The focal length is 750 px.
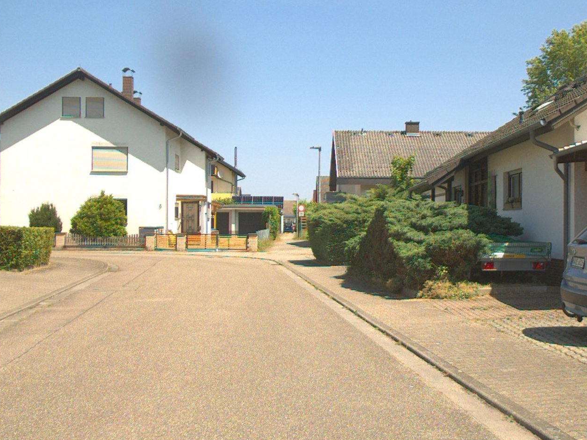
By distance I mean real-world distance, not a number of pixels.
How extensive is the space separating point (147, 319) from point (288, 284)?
712 centimetres

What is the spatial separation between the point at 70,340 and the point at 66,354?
1.16m

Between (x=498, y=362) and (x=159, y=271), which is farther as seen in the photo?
(x=159, y=271)

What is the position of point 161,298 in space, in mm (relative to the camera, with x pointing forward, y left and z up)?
(15445, 2678, -1520)

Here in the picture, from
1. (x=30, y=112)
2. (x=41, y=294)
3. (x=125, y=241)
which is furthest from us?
(x=30, y=112)

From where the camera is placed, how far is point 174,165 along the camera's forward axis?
149 feet

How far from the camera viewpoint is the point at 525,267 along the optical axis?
51.2 ft

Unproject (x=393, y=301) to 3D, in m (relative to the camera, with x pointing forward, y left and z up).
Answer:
(14.73, -1.97, -1.53)

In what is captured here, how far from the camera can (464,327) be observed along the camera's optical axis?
10.9 meters

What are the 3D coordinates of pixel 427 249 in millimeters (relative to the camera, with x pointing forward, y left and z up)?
(15108, -2715, -575)

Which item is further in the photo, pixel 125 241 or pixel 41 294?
pixel 125 241

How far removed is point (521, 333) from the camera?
33.0ft

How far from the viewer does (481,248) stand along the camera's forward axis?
15.2 meters

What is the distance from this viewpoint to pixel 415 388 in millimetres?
7151

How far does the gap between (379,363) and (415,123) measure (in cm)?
4152

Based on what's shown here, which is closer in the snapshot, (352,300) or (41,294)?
(352,300)

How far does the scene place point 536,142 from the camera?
17.8 metres

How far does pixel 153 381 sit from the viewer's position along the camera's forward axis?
7433mm

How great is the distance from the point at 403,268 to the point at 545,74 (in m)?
57.9

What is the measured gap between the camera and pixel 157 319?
12.2m

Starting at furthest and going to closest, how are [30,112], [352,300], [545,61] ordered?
[545,61] > [30,112] > [352,300]

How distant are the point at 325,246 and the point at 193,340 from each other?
1703cm

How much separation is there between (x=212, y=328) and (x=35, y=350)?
2590 millimetres
